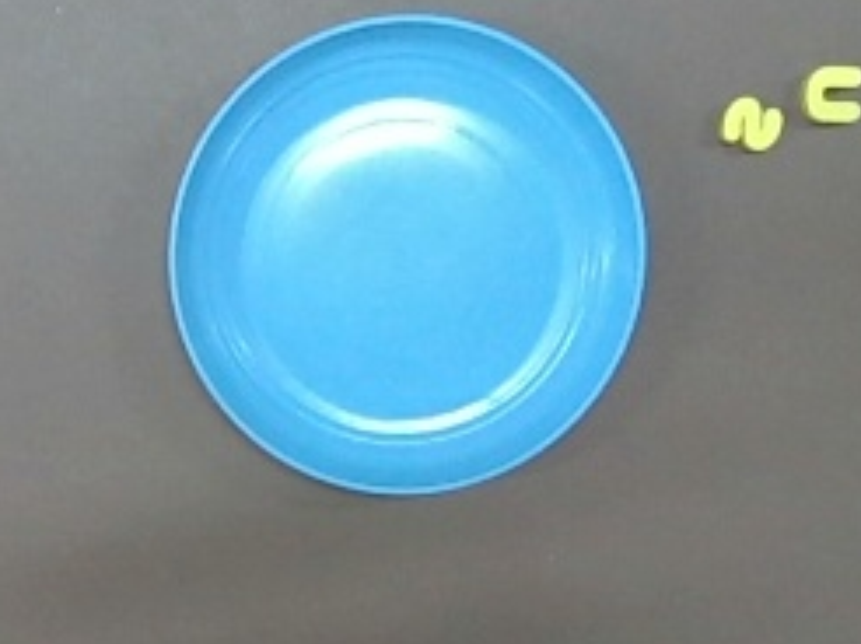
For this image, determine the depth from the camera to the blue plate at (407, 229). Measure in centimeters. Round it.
approx. 58 cm
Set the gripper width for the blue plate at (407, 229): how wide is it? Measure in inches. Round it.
approx. 8 in
